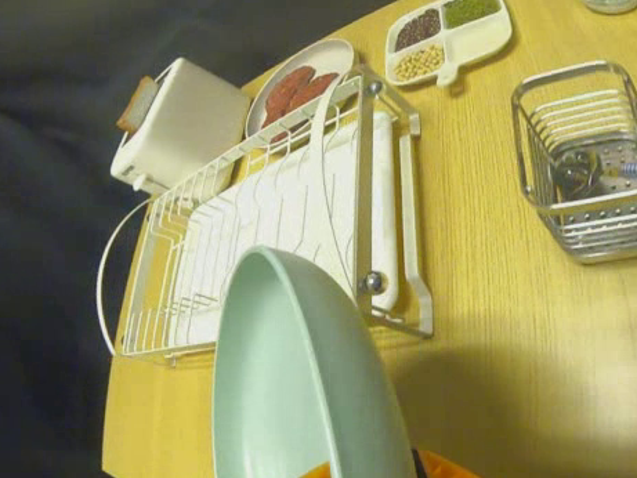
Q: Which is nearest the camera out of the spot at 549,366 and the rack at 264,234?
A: It's the spot at 549,366.
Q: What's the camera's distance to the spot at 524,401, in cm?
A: 24 centimeters from the camera.
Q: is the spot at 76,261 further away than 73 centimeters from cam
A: yes
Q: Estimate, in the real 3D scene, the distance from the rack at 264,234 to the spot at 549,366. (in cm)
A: Straight line: 35 centimeters.
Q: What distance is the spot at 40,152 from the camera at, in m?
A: Depth: 0.99 meters.
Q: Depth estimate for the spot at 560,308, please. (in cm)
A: Somewhere near 26 centimeters.
